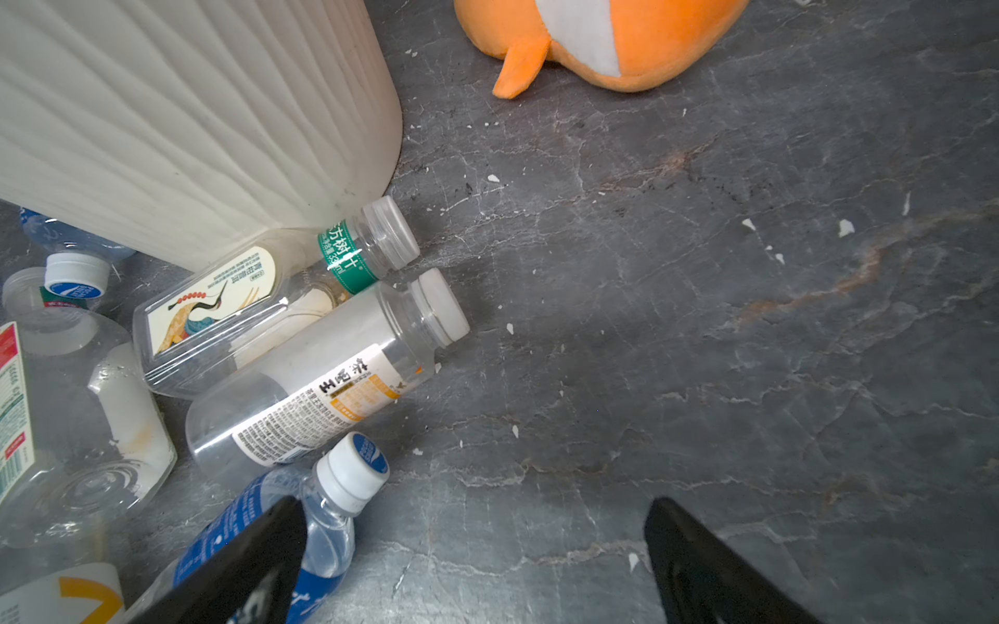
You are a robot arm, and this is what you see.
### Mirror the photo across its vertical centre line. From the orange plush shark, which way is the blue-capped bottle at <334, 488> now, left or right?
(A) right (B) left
(A) right

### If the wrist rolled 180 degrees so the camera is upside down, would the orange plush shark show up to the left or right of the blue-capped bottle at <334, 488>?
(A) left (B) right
(A) left

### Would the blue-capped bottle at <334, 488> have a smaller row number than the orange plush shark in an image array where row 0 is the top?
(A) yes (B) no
(B) no

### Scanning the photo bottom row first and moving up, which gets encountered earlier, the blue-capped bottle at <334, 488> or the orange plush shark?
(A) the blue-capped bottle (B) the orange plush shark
(A) the blue-capped bottle

